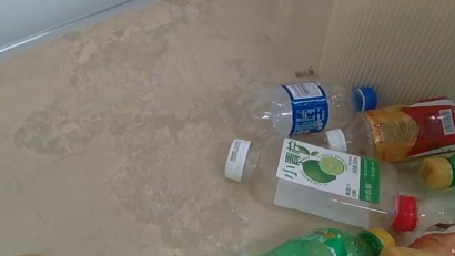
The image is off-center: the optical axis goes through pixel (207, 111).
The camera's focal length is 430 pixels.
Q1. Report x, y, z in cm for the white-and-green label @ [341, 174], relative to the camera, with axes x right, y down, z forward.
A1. (12.3, 5.8, 39.9)

